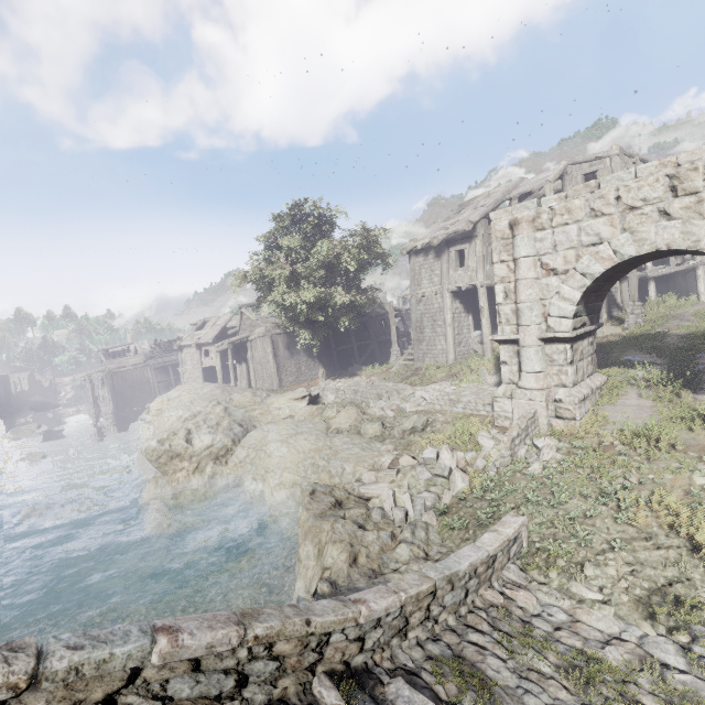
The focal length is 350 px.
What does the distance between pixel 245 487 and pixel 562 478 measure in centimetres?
1094

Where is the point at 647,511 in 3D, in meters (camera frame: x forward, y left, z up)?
(6.67, -5.57, -3.01)

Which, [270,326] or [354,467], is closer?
[354,467]

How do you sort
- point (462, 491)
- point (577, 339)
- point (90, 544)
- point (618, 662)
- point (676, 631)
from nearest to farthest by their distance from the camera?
point (618, 662), point (676, 631), point (462, 491), point (577, 339), point (90, 544)

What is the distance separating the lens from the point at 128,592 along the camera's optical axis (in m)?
9.92

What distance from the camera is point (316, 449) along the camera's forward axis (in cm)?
1286

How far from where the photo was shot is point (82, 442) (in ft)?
111

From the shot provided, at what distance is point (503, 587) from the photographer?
19.2 feet

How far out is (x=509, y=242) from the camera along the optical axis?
407 inches

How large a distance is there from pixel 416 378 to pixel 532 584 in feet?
45.2

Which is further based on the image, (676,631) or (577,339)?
(577,339)

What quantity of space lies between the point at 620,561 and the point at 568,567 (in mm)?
826

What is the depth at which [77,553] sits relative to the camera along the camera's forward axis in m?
12.8

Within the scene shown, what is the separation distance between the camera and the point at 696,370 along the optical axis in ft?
34.3

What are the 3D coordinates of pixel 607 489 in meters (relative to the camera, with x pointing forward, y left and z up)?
(7.07, -5.12, -2.75)

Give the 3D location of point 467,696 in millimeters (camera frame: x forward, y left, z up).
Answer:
(3812, -1245, -3723)

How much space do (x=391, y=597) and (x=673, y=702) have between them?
10.8 feet

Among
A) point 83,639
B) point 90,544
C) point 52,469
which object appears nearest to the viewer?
point 83,639

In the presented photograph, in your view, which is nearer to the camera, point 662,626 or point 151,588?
point 662,626

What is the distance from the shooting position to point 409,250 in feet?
71.9

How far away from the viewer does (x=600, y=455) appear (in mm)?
8242

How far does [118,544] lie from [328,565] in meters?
10.7

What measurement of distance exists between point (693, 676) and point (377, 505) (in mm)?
6242
